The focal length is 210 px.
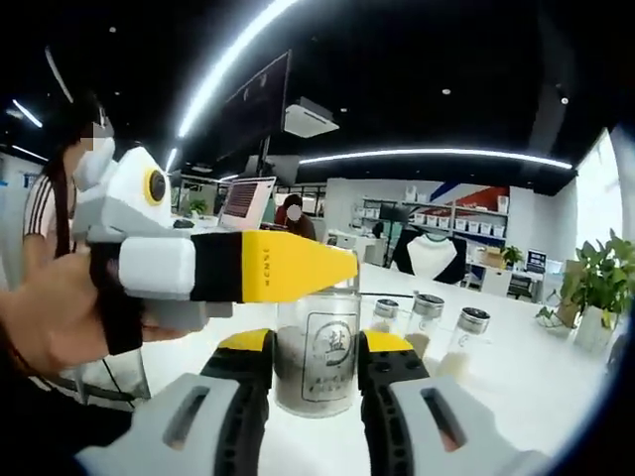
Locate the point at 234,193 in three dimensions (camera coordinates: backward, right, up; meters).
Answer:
(-0.937, -0.384, 0.208)

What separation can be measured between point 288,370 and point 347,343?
0.032 metres

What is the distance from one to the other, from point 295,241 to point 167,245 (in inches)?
1.91

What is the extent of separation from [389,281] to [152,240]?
969mm

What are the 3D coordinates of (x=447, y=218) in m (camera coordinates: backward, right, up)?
(-4.310, 3.216, 0.451)

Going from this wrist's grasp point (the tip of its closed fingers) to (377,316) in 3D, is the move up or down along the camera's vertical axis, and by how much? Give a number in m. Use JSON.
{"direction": "down", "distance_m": 0.096}

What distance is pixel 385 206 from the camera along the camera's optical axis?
12.740ft

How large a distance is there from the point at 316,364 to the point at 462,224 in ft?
17.245

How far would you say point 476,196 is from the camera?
12.735 feet

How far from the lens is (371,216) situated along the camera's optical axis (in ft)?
19.042

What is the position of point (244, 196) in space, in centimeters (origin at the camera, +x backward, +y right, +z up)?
(-87.1, -30.8, 17.8)

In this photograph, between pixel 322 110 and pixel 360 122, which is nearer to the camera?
pixel 322 110

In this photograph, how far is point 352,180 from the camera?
6.137m

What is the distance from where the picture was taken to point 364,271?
1.067m

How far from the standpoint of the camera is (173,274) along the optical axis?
6.1 centimetres

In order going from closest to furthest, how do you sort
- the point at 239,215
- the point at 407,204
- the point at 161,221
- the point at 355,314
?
the point at 355,314
the point at 161,221
the point at 239,215
the point at 407,204

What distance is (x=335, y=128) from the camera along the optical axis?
317.0cm

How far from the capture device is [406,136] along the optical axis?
10.974 feet

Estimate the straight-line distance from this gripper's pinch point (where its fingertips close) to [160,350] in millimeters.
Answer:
295

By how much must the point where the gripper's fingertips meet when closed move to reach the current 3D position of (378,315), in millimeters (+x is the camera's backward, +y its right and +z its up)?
(-235, 109, -93)

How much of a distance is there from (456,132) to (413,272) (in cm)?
309.1

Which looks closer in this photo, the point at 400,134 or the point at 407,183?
the point at 400,134

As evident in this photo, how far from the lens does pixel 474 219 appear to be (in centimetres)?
384.1

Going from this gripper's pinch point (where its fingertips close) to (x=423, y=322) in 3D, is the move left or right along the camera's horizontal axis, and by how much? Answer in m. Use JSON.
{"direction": "right", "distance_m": 0.168}

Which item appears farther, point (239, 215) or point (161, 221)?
point (239, 215)

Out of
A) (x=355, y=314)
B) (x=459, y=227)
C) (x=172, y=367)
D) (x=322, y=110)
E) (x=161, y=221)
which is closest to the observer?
(x=355, y=314)

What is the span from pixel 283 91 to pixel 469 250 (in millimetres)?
3062
